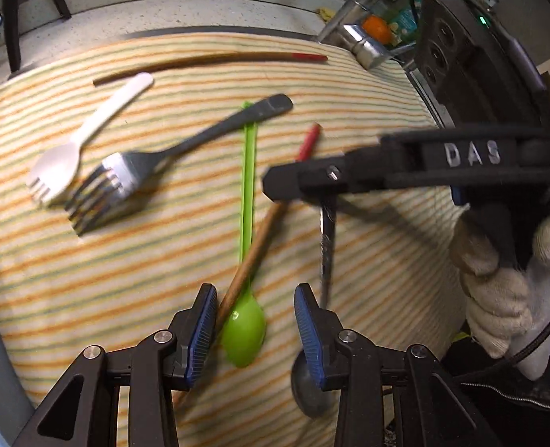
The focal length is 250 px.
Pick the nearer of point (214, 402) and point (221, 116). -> point (214, 402)
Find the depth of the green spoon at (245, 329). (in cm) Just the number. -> 12.2
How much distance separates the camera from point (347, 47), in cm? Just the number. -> 24.8
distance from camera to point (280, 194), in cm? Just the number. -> 12.1
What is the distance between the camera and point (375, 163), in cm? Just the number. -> 7.8
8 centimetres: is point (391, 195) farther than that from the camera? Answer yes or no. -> yes
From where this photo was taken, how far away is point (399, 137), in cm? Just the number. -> 6.3
